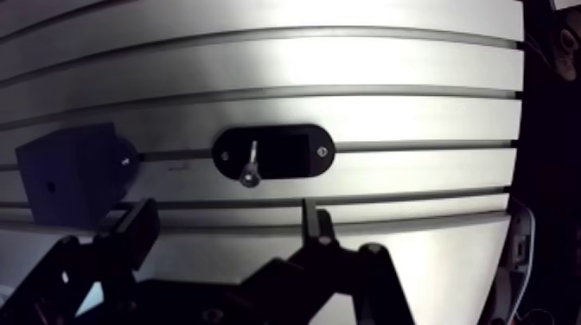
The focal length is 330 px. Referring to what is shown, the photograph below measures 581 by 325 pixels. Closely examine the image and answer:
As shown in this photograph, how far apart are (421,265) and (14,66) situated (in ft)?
1.606

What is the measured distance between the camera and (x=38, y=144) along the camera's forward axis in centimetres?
22.6

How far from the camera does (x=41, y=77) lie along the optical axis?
10.35 inches

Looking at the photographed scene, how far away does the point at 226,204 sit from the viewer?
31.1 centimetres

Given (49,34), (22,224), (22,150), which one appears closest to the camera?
(22,150)

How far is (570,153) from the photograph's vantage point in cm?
108.8

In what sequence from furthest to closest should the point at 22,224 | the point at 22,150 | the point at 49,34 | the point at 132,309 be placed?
the point at 22,224 > the point at 49,34 > the point at 22,150 > the point at 132,309

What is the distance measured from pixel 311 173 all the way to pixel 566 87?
1.437m

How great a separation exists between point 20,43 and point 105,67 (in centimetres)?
12.6

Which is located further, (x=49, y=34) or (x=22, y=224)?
(x=22, y=224)

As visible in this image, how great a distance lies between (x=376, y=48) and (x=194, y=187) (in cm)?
20.3

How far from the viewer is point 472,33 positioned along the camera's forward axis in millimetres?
245

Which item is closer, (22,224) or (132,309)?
(132,309)

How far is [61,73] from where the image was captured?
0.861ft

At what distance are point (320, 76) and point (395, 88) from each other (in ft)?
0.223

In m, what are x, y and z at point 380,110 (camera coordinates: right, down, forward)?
(0.080, -0.052, 0.273)

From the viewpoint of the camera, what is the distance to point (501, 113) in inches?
10.59

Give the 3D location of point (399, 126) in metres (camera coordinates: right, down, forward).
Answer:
(0.099, -0.039, 0.277)

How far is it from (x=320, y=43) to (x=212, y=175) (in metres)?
0.150

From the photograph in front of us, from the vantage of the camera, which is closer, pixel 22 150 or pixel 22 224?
pixel 22 150

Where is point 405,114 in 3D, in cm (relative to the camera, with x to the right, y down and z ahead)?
(10.3, -5.0, 27.3)

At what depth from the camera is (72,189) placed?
22.8 centimetres

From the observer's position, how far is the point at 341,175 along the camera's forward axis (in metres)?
0.294
